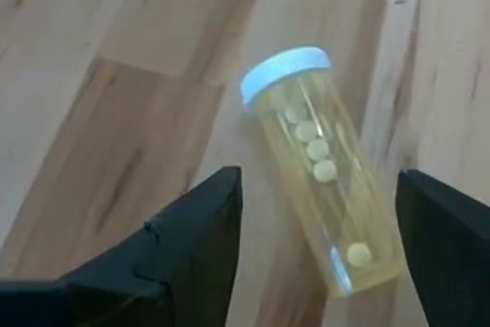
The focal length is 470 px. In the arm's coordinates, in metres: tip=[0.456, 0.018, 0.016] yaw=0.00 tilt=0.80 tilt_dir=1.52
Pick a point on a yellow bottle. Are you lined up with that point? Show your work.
Yellow bottle: at (324, 167)
Going straight down, the gripper lands at: (317, 214)
Offset right in the picture ≈ 0.002 m
Offset up in the picture ≈ 0.013 m
Picture right, in the arm's axes = (cos(yaw), sin(yaw)) = (cos(0.00), sin(0.00)) = (1.000, 0.000)
Picture up, in the arm's axes = (-sin(yaw), cos(yaw)) = (0.000, 1.000)
Move = offset right × picture right + offset up × picture up = 0.002 × (1.000, 0.000) + 0.013 × (0.000, 1.000) = (0.002, 0.013) m
New position = tip + move = (0.456, 0.018) + (0.002, 0.013) = (0.458, 0.031) m
Length of the move = √(0.002² + 0.013²) = 0.013 m
Lined up (within 0.02 m)? 0.013 < 0.02, so yes
